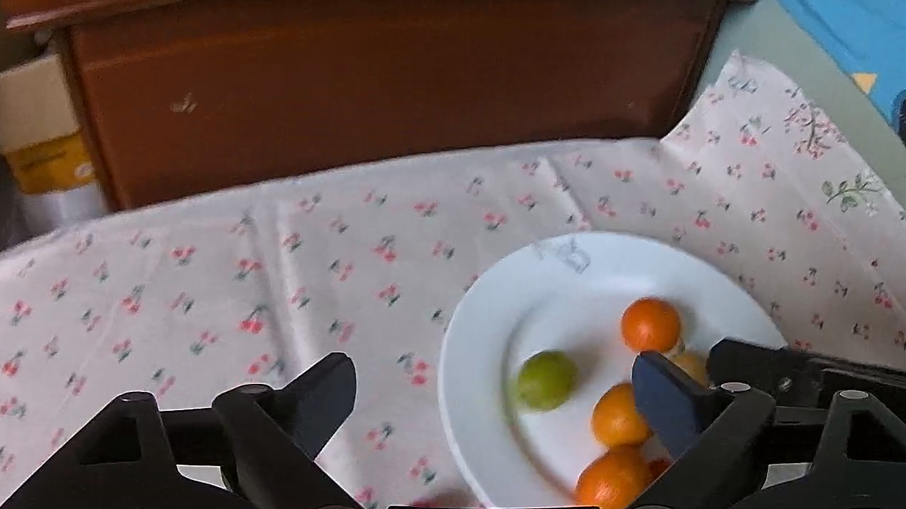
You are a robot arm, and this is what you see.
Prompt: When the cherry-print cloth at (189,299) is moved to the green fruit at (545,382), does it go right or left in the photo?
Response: Right.

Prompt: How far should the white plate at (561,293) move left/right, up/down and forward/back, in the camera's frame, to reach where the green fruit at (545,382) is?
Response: Left: 14 millimeters, down: 35 millimeters and back: 58 millimeters.

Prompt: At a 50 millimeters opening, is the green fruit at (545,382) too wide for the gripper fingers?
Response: No.

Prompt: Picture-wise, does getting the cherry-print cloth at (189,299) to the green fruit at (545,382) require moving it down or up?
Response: Down.

